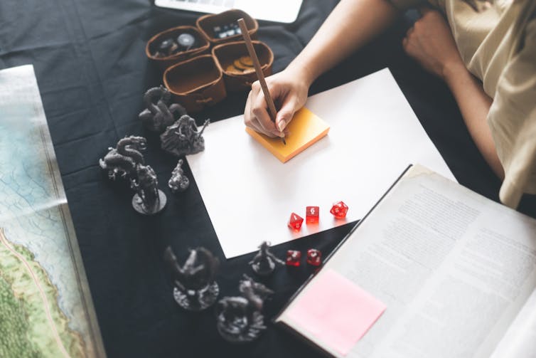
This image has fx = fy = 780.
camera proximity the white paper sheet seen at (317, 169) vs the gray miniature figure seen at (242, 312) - The gray miniature figure
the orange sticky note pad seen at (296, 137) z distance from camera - 96 centimetres
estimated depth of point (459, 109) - 98 centimetres
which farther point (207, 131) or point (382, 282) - Point (207, 131)
